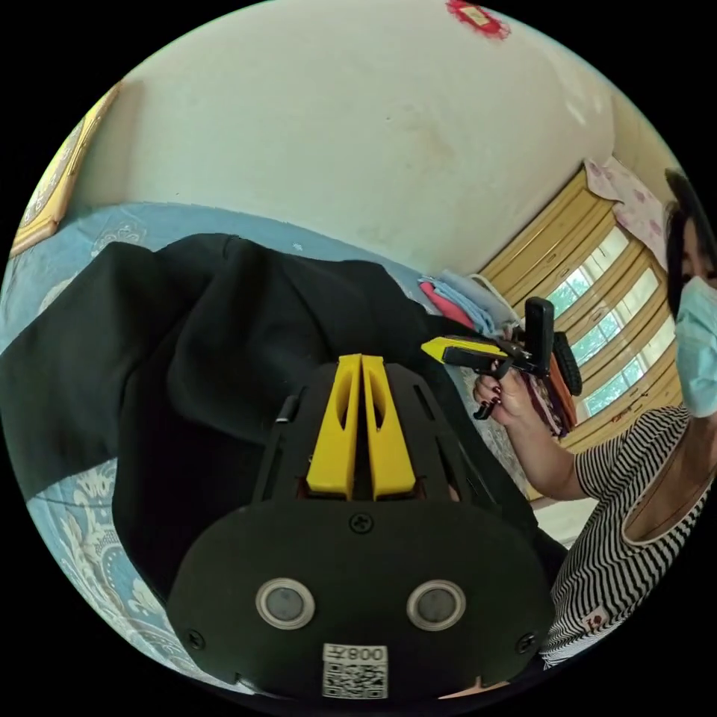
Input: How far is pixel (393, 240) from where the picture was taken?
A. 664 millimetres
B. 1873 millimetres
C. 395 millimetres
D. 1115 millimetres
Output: A. 664 millimetres
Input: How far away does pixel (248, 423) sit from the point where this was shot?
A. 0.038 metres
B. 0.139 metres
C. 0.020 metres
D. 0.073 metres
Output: B. 0.139 metres
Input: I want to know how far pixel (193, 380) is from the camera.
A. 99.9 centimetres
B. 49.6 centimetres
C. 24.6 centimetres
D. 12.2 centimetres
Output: D. 12.2 centimetres
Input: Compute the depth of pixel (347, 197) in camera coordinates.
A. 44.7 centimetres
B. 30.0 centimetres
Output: A. 44.7 centimetres
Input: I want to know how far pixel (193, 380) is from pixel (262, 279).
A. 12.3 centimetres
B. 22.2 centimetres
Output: A. 12.3 centimetres
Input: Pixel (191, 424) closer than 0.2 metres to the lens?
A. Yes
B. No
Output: A. Yes
